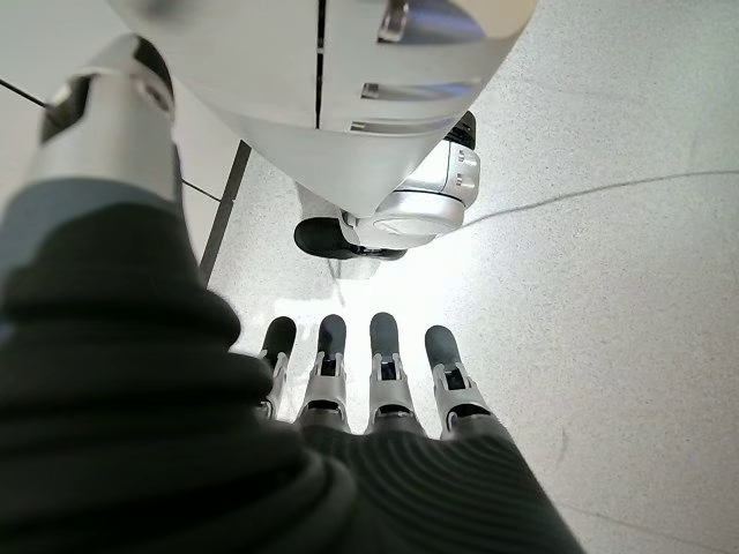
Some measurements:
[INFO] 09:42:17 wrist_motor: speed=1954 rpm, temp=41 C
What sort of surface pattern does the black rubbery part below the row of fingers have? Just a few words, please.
Fine curved ridges

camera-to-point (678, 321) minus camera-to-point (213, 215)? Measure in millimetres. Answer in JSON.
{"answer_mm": 80}

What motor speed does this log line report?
The log line reports a motor speed of 1954 rpm.

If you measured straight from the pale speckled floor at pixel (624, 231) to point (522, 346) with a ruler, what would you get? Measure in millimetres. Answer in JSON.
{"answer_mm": 258}

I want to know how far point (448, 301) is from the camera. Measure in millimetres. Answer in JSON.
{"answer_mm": 558}

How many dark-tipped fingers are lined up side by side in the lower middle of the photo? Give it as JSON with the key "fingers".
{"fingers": 4}

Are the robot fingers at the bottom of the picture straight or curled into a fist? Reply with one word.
Straight

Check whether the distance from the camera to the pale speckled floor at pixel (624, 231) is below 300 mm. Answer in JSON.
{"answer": false}

